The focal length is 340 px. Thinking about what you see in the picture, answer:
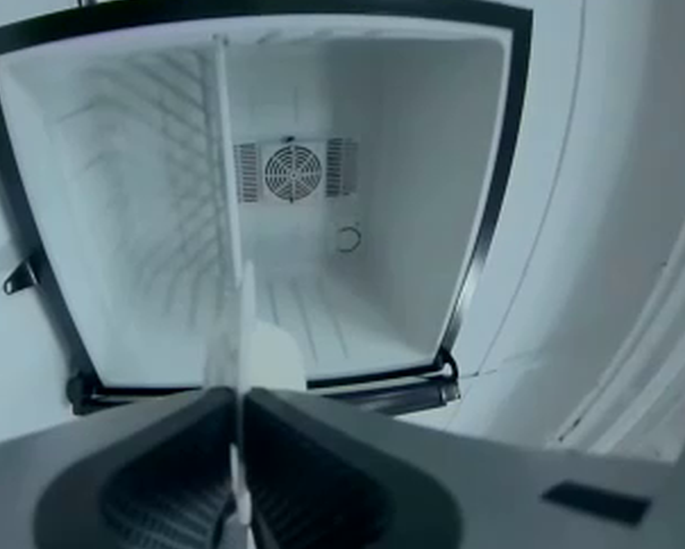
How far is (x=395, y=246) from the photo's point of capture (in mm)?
495

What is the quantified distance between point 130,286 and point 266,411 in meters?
0.424

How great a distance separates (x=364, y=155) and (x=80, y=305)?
417 millimetres

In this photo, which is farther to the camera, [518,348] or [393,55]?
[518,348]

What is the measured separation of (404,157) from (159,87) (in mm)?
327

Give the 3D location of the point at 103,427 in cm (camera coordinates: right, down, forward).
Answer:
(-5.5, 4.0, 6.8)

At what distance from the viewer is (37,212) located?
0.208 meters

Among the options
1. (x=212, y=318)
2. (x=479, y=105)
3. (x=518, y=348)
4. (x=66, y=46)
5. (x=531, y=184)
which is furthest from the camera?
(x=518, y=348)

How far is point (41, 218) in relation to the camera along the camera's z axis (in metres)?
0.214

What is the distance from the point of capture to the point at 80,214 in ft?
0.891

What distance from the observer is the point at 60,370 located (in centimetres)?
30.8

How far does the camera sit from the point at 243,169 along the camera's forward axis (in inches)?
17.49

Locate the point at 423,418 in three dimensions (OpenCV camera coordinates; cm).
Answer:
(48.6, 83.3, 202.5)

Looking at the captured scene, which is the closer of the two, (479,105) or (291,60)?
(479,105)

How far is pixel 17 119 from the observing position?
6.49 inches

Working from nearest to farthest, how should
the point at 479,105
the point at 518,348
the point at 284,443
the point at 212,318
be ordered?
the point at 284,443 → the point at 479,105 → the point at 212,318 → the point at 518,348

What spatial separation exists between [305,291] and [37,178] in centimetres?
39.3

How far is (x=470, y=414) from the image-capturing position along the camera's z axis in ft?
7.137

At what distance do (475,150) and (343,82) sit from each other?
20.8 cm

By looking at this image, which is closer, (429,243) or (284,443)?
(284,443)

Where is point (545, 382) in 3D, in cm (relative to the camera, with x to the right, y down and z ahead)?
(136.5, 72.7, 226.3)

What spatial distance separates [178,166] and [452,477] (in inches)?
18.14

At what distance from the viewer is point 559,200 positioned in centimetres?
133.0
